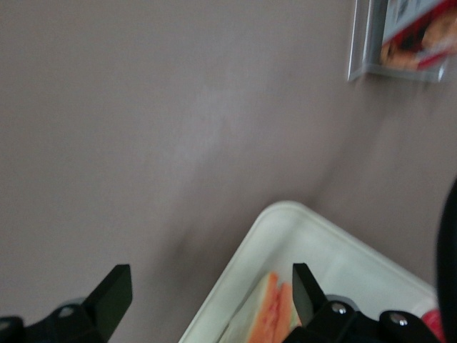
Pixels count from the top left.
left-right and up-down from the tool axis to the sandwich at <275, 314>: 5.1 centimetres right, 9.6 centimetres down
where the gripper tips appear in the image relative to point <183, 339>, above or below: above
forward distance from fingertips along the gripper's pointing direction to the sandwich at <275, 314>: 9.6 centimetres
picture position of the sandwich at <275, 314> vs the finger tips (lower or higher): lower
